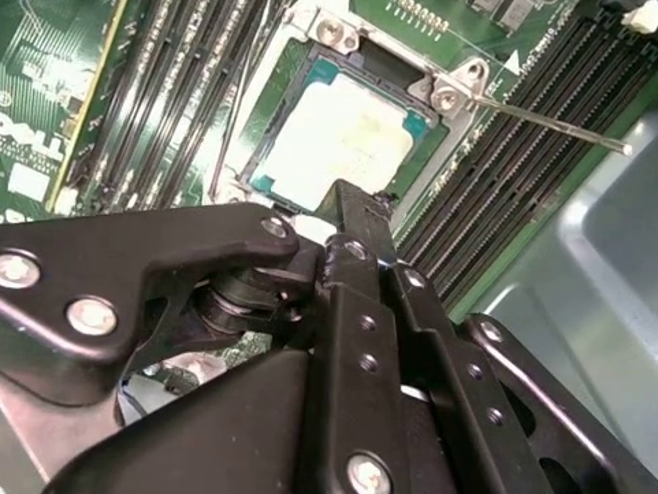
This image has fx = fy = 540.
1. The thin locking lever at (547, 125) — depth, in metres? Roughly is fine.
0.15
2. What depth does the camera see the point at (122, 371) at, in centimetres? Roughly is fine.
7
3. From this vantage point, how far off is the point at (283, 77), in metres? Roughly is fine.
0.18
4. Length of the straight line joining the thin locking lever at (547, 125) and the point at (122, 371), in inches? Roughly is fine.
5
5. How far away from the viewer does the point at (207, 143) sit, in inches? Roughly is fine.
8
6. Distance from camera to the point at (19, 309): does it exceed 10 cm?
no
